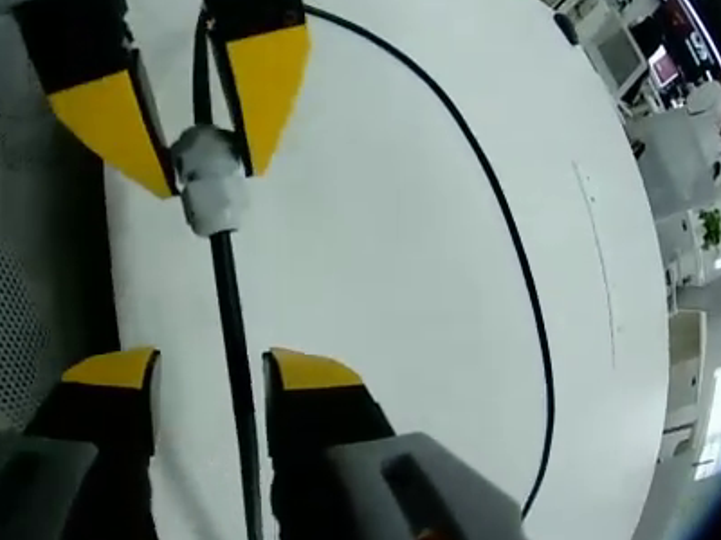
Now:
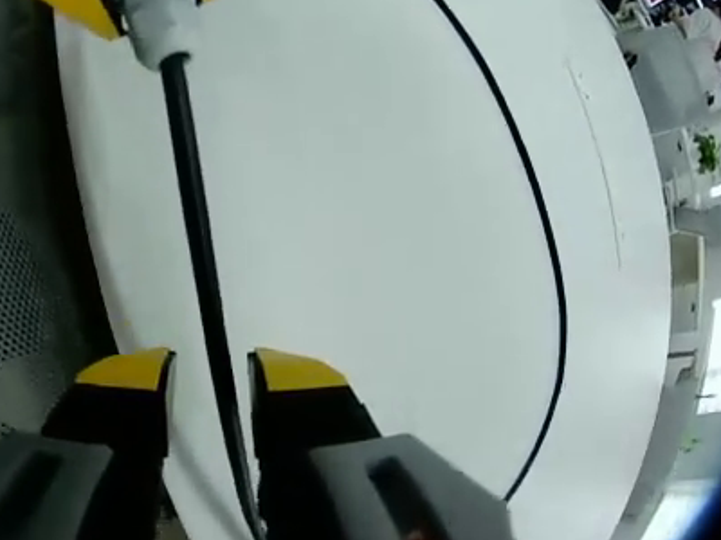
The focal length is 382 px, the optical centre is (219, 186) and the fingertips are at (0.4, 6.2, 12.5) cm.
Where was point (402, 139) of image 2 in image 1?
[409, 251]
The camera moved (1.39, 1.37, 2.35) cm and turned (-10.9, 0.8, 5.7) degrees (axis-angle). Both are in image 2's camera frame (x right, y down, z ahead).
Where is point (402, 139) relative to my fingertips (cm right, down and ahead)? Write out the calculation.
Match in image 1: (409, 251)
Lens distortion: too large to triangulate
Depth ≈ 21.3 cm
Right of the camera ≈ 11.2 cm
Down from the camera ≈ -2.9 cm
From the fingertips = (right, down, depth) − fingertips = (11.2, -2.9, 21.3) − (0.4, 6.2, 12.5) = (10.8, -9.1, 8.8) cm
Would closing now pinch that exact spot? no
